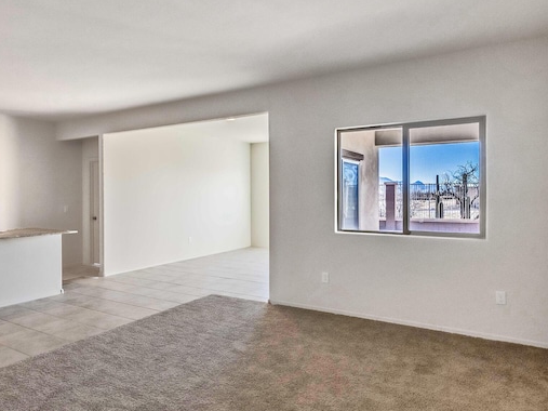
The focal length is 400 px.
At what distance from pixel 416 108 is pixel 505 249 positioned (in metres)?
1.56

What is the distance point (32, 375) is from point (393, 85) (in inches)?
163

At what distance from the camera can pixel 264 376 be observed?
2.94m

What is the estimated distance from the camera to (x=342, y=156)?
15.5ft

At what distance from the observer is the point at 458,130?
163 inches

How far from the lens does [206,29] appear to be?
10.7 ft

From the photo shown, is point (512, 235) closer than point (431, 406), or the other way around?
point (431, 406)

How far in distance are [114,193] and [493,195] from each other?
5673 mm

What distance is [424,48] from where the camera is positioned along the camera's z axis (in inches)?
149

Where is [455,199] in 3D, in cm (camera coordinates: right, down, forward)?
(183, -6, 415)

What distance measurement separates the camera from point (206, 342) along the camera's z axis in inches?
144

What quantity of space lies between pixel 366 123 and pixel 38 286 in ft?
15.4

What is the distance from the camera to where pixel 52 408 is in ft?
8.12

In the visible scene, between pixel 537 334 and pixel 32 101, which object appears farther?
pixel 32 101

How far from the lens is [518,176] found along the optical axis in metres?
3.67

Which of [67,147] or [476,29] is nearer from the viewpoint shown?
[476,29]

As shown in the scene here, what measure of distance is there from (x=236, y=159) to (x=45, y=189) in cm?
454

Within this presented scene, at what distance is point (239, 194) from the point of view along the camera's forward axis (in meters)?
10.3

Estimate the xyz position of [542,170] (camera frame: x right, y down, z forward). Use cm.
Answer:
(231, -30, 358)

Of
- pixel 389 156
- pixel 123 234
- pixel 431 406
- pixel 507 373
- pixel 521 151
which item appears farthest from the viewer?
pixel 123 234

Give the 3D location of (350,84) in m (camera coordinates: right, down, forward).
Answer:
(0.83, -1.31, 4.44)

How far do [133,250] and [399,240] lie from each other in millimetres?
4867

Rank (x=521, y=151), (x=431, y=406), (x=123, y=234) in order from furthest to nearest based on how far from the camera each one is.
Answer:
(x=123, y=234)
(x=521, y=151)
(x=431, y=406)
